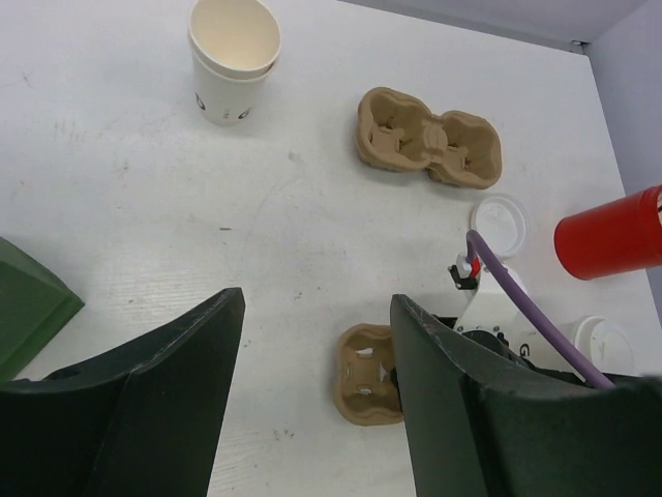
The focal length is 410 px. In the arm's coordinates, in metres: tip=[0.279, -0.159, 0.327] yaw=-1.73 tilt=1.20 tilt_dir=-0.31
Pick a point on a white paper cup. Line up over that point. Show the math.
White paper cup: at (235, 33)
Spot straight below the gripper: (219, 346)
Error right in the picture ≈ -0.024 m, ignoring height (the point only appears right of the landing spot because of the viewpoint)
Error up in the picture ≈ 0.283 m
Picture right, in the arm's axes = (cos(yaw), sin(yaw)) = (cos(-1.73), sin(-1.73)) = (-0.159, -0.987)
Picture up, in the arm's axes = (-sin(yaw), cos(yaw)) = (0.987, -0.159)
Move = error right × picture right + error up × picture up = -0.024 × (-0.159, -0.987) + 0.283 × (0.987, -0.159) = (0.283, -0.021) m
Goal = tip + move = (0.279, -0.159) + (0.283, -0.021) = (0.562, -0.180) m
Distance to move = √(0.283² + (-0.021)²) = 0.284 m
Lined up before moving (within 0.02 m)? 0.284 ≥ 0.02, so no
